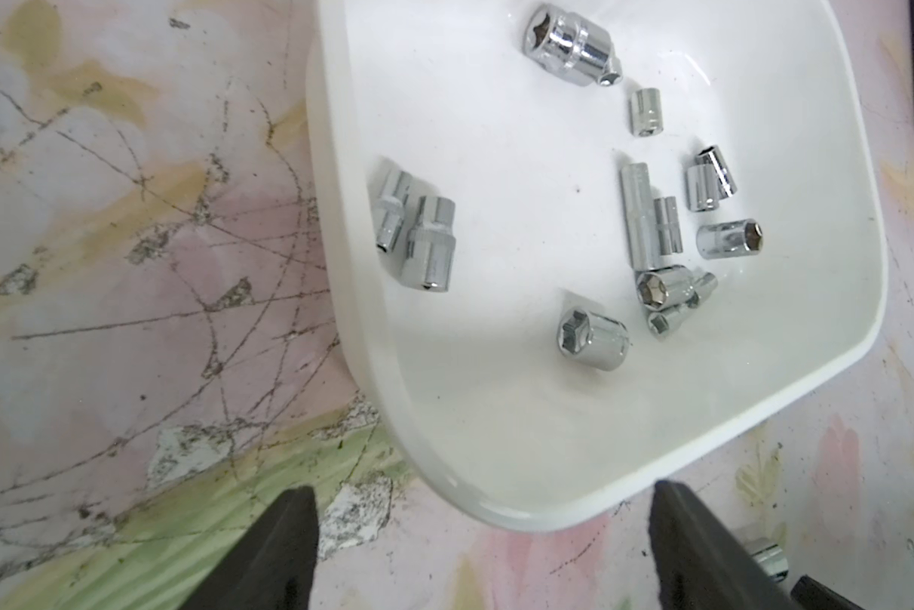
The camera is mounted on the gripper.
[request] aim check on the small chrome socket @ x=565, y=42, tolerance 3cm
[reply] No.
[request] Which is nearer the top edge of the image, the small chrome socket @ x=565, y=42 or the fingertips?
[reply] The small chrome socket @ x=565, y=42 is nearer the top of the image than the fingertips.
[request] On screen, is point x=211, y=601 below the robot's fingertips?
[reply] Yes.
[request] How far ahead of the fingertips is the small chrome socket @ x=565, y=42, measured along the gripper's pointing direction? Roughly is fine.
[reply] 15cm ahead.
